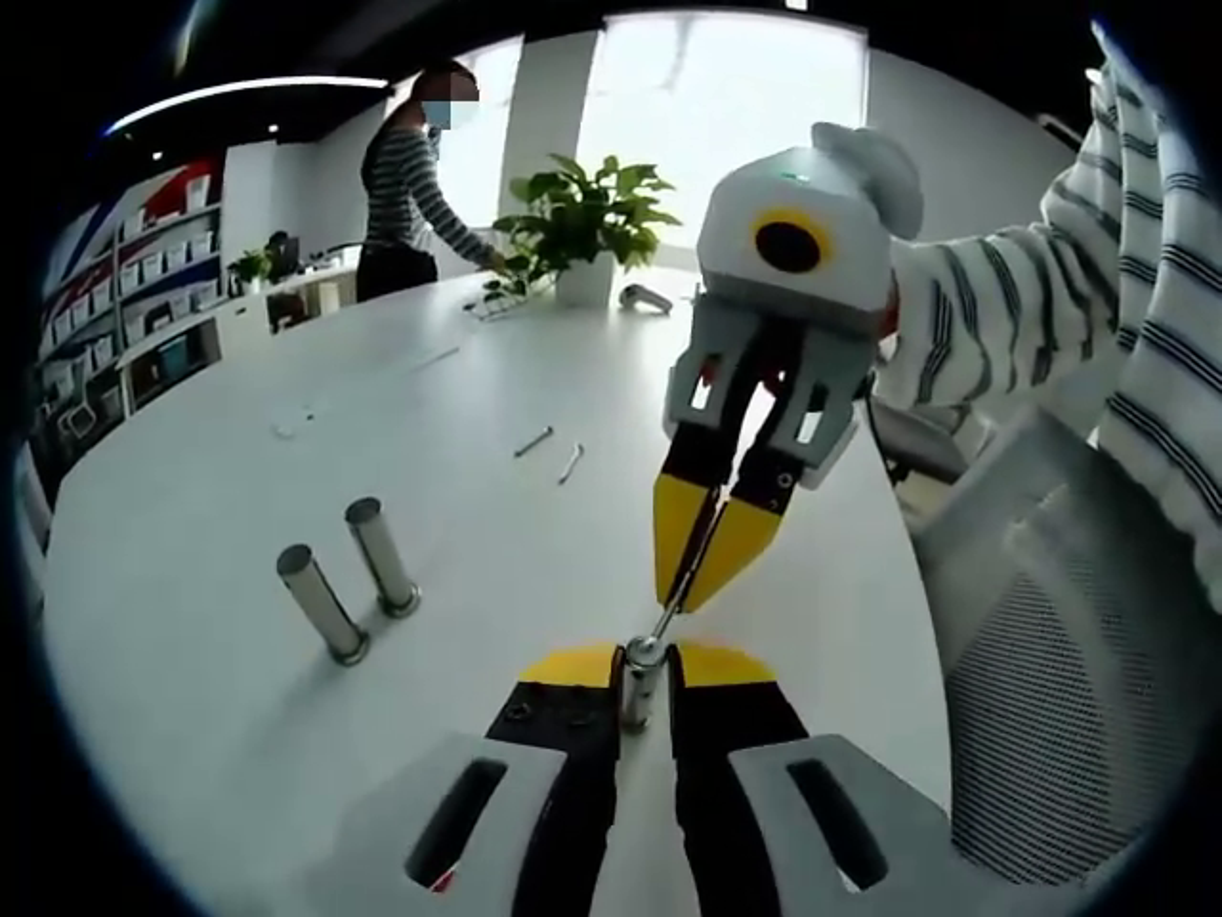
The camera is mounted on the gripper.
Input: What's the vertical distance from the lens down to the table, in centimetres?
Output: 17.7 centimetres.
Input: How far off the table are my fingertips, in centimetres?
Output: 6.5 centimetres.
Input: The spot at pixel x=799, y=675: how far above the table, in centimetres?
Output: 0.0 centimetres.
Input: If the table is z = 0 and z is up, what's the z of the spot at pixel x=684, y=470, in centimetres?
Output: 9.5 centimetres.
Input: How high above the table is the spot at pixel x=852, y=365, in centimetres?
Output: 14.3 centimetres.
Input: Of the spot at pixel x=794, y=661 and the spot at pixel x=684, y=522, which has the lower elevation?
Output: The spot at pixel x=794, y=661.
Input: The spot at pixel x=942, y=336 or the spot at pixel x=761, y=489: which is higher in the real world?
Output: The spot at pixel x=942, y=336.
